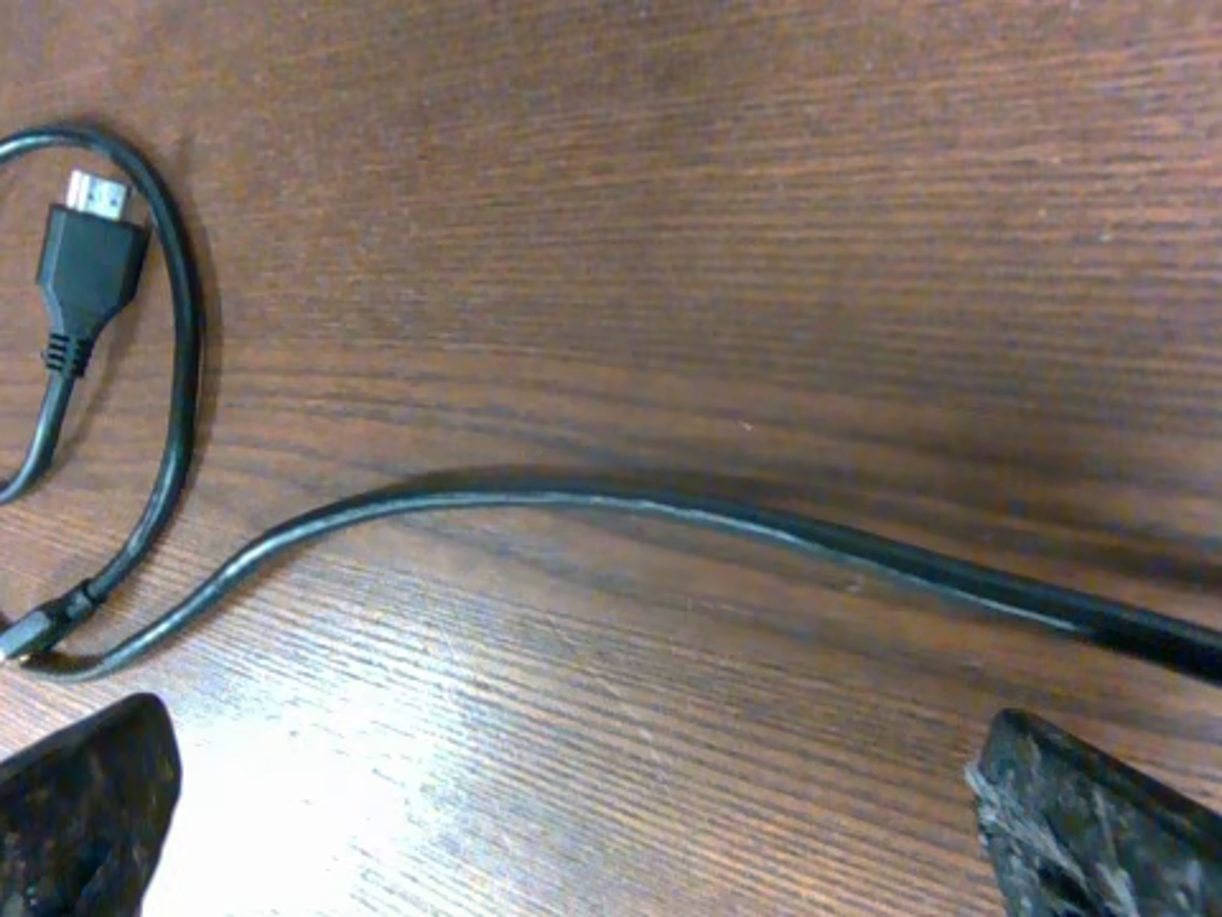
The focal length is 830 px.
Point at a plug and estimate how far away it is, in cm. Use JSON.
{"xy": [90, 268], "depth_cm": 21.1}
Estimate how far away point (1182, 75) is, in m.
0.103
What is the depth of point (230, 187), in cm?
20.1
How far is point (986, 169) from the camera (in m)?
0.114
